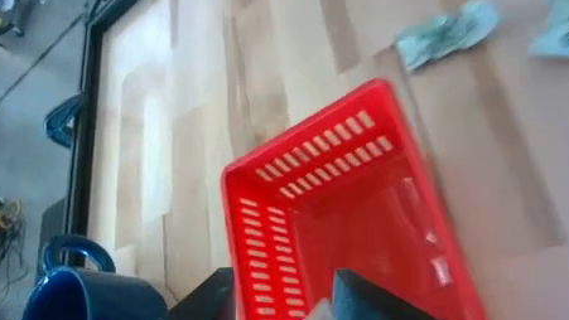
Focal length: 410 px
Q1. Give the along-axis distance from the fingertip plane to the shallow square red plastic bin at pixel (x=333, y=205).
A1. 15.1 centimetres or so.

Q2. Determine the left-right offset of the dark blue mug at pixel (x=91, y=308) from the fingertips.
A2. Around 11.0 centimetres left.

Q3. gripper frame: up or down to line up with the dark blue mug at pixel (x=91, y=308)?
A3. To aim directly at the dark blue mug at pixel (x=91, y=308), the end effector must shift, in its own frame, down.

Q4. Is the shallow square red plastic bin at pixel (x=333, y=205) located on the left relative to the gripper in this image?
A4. Nope.

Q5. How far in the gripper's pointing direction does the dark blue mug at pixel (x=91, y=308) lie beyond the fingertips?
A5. Around 12.5 centimetres forward.

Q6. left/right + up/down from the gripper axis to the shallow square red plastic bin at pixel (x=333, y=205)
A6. It's 4.4 centimetres right and 2.8 centimetres down in the gripper's frame.

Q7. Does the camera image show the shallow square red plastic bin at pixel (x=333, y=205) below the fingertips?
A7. Nope.

